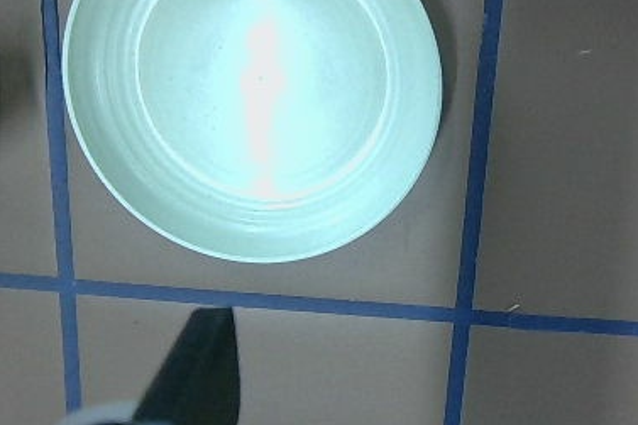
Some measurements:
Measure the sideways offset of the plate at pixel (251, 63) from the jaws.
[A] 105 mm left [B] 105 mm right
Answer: A
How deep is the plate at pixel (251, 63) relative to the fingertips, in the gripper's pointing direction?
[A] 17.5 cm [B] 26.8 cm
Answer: B
